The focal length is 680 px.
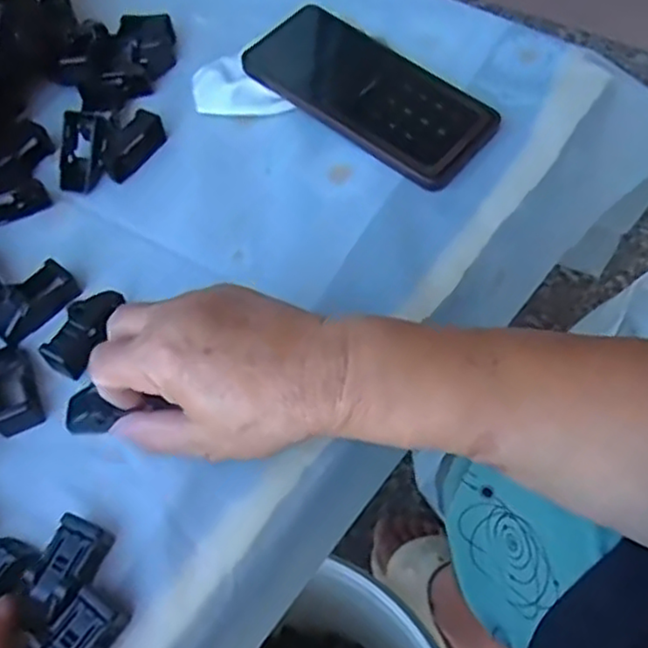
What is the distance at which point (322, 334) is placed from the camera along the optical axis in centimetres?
29.6

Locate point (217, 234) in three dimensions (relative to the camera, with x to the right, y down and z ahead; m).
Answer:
(-0.065, -0.054, 0.411)

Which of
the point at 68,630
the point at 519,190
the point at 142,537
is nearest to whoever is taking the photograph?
the point at 68,630

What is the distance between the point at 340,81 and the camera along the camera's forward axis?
45.0 cm

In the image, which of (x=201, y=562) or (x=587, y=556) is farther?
(x=587, y=556)

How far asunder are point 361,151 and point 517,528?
9.62 inches

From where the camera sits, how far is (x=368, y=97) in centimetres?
44.8

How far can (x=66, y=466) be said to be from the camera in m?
0.337

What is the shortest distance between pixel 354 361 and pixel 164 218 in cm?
18.9

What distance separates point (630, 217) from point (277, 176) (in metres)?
0.345

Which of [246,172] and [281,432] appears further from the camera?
[246,172]

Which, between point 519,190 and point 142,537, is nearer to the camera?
point 142,537

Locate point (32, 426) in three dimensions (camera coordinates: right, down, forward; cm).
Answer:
(-14.9, 5.3, 34.9)

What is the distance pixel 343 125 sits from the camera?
43.7 cm

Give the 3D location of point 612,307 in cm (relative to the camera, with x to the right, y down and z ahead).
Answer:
(28.7, -1.6, 67.8)

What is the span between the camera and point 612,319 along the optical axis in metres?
0.680

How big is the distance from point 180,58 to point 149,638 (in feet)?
1.263

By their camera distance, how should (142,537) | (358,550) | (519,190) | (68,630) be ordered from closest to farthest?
(68,630) < (142,537) < (519,190) < (358,550)

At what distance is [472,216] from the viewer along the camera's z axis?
40.5 centimetres

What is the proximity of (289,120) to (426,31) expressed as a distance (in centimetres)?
13.2

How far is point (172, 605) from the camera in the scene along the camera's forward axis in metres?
0.295

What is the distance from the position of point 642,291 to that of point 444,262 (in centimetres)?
41.6

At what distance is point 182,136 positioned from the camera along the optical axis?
45.2 centimetres
